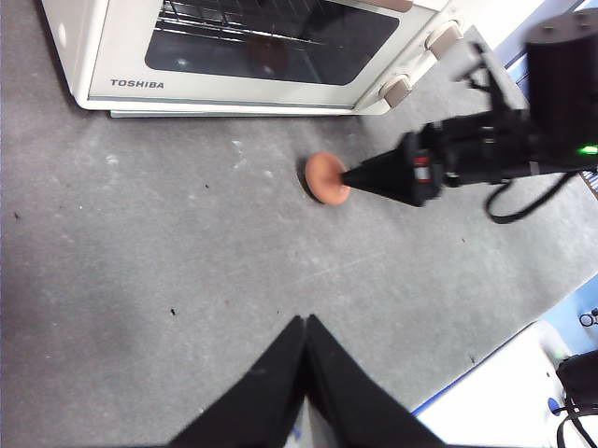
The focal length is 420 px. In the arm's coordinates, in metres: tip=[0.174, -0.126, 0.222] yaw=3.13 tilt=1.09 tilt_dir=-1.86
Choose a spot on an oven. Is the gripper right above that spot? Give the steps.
Oven: at (234, 57)
Where the gripper would land: below the picture
Gap right in the picture ≈ -0.017 m
Gap up in the picture ≈ 0.272 m
Picture right, in the arm's axes = (cos(yaw), sin(yaw)) = (cos(3.13), sin(3.13)) = (-1.000, 0.012)
Picture up, in the arm's axes = (-sin(yaw), cos(yaw)) = (-0.012, -1.000)
Move = gap right * picture right + gap up * picture up = -0.017 * (-1.000, 0.012) + 0.272 * (-0.012, -1.000) = (0.014, -0.272) m
Goal = tip + move = (0.174, -0.126) + (0.014, -0.272) = (0.188, -0.398) m
Distance to move = sqrt(0.014^2 + (-0.272)^2) = 0.272 m
Lined up (within 0.02 m)? 0.272 >= 0.02, so no
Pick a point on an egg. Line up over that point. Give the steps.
Egg: at (324, 176)
Where the gripper would land: below the picture
Gap right in the picture ≈ 0.110 m
Gap up in the picture ≈ 0.258 m
Picture right, in the arm's axes = (cos(yaw), sin(yaw)) = (cos(3.13), sin(3.13)) = (-1.000, 0.012)
Picture up, in the arm's axes = (-sin(yaw), cos(yaw)) = (-0.012, -1.000)
Move = gap right * picture right + gap up * picture up = 0.110 * (-1.000, 0.012) + 0.258 * (-0.012, -1.000) = (-0.113, -0.257) m
Goal = tip + move = (0.174, -0.126) + (-0.113, -0.257) = (0.061, -0.383) m
Distance to move = sqrt((-0.113)^2 + (-0.257)^2) = 0.281 m
Lined up before the move (within 0.02 m)? 0.281 >= 0.02, so no
